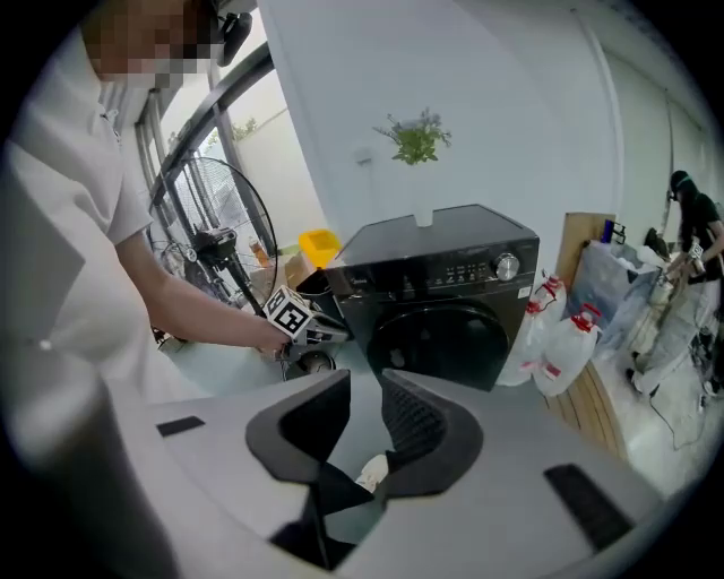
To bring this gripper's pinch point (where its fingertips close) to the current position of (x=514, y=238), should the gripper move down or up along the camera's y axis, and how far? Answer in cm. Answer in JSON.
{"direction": "up", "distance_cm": 17.5}

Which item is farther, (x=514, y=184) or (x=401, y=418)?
(x=514, y=184)

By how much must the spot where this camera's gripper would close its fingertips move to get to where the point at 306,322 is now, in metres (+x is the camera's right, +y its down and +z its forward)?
(-0.116, 0.014, 0.227)

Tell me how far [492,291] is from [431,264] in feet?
0.609

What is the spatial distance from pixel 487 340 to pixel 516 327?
10.8 centimetres

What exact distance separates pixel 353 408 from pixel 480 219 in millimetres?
1100

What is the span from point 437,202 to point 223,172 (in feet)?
7.062

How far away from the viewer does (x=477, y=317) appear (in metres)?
0.435

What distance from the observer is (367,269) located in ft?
1.470

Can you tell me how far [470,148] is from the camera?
0.704 meters

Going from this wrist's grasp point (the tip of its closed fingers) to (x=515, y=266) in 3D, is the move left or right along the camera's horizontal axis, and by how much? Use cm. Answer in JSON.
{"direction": "right", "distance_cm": 35.8}

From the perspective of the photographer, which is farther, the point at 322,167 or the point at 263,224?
the point at 263,224

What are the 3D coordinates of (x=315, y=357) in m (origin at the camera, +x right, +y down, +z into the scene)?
(-0.386, 0.508, 1.203)

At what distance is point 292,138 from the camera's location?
1.082 meters

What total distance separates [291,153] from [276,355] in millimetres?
1584

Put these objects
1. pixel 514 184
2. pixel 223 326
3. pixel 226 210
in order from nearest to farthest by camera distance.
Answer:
pixel 223 326
pixel 514 184
pixel 226 210

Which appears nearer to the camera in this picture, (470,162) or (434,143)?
(434,143)

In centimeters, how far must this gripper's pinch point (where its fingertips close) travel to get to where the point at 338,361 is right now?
121.4

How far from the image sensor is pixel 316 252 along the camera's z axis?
1.267 metres

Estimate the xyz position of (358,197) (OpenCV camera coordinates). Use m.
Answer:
(-0.055, -0.584, 1.005)

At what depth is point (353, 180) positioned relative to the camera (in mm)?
953

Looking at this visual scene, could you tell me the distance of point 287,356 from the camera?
0.363m

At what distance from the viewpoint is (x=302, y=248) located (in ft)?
4.183

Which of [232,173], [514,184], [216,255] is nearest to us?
[216,255]

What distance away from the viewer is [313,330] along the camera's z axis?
13.95 inches

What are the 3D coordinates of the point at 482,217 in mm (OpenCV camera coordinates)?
(387, -242, 488)

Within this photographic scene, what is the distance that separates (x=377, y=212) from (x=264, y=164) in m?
1.233
